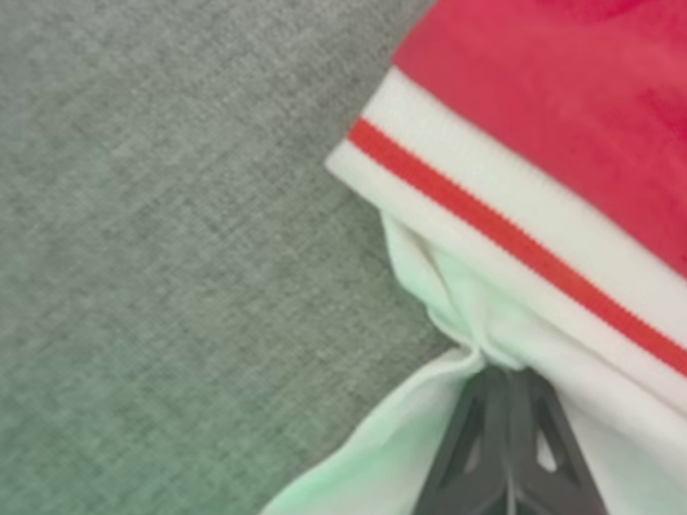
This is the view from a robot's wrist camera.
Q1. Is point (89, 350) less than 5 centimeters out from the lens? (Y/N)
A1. N

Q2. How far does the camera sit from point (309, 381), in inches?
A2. 4.2

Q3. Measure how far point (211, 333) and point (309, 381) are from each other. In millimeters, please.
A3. 16

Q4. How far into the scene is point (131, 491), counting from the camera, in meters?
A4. 0.103

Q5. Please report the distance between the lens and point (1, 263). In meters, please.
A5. 0.107

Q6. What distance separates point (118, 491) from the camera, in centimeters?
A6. 10.3

